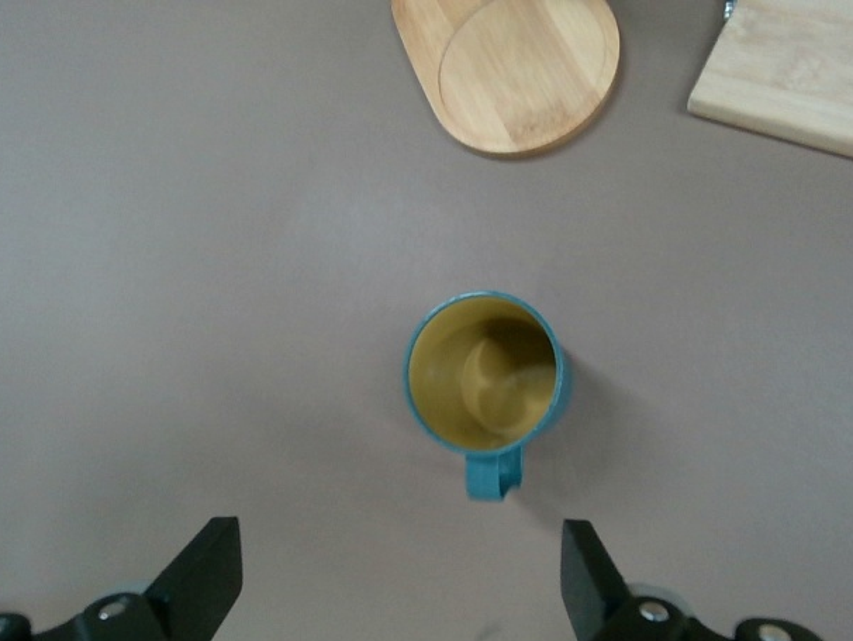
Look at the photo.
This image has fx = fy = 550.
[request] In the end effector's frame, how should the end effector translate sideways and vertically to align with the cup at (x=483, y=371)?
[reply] Right: 4.2 centimeters; up: 2.6 centimeters.
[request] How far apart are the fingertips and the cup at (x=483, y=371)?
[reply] Approximately 21.2 centimeters.
